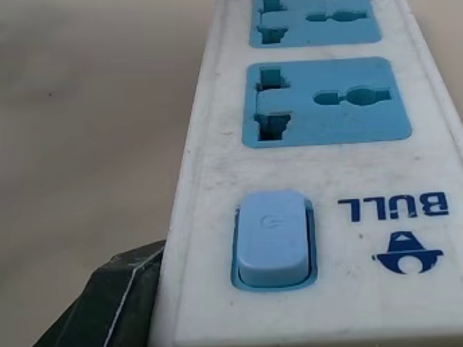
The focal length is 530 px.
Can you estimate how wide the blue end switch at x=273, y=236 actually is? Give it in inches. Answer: 0.4 in
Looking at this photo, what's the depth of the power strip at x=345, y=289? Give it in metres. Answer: 0.073 m
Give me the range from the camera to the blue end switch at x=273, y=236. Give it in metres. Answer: 0.077 m
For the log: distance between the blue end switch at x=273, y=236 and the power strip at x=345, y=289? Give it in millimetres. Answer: 13 mm
